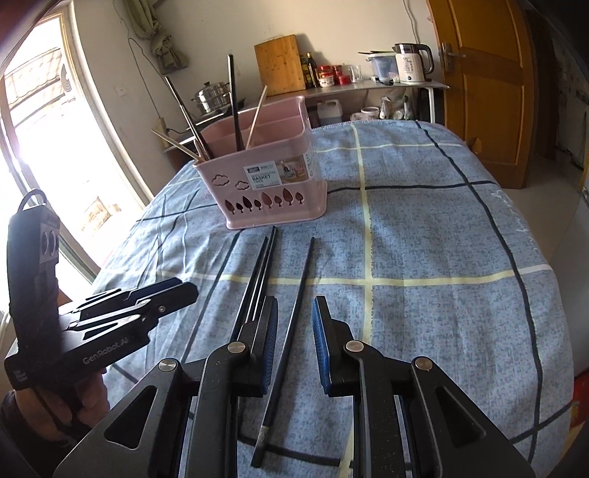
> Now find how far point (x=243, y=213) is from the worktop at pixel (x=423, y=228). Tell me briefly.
Straight line: 22.8 cm.
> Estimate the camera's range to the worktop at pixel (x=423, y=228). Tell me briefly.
Looks like 21.6 cm.
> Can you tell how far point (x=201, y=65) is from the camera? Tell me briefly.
Roughly 122.6 cm.
